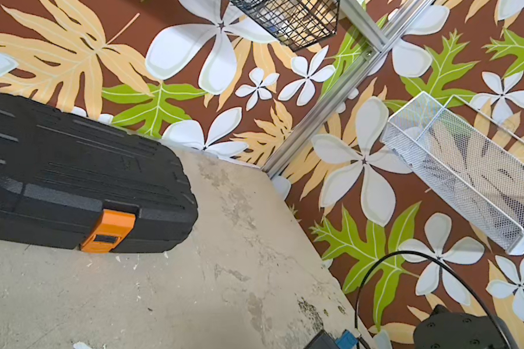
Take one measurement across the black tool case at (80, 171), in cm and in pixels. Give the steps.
Actual span ≈ 13.8 cm
Edge pixels: (56, 246), (97, 121)
Span in pixels = sqrt((97 - 56)^2 + (246 - 121)^2) = 132 px
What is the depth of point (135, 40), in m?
0.577
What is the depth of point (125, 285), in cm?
41.0
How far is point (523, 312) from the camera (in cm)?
62.4
